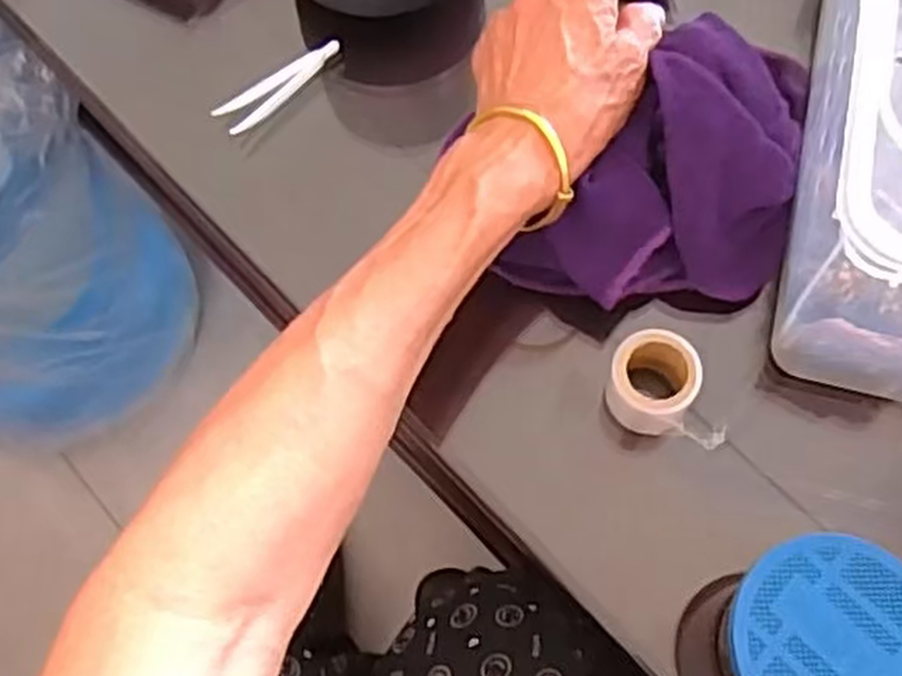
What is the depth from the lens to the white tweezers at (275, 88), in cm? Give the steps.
Edges: (215, 118), (339, 41)
Real span parallel to the image plane ≈ 7.4 cm
Span in the image = sqrt((339 - 215)^2 + (118 - 41)^2) = 146 px
Focal length ≈ 890 px
Distance = focal length * real span / span in the image = 890 * 7.4 / 146 = 45.1 cm
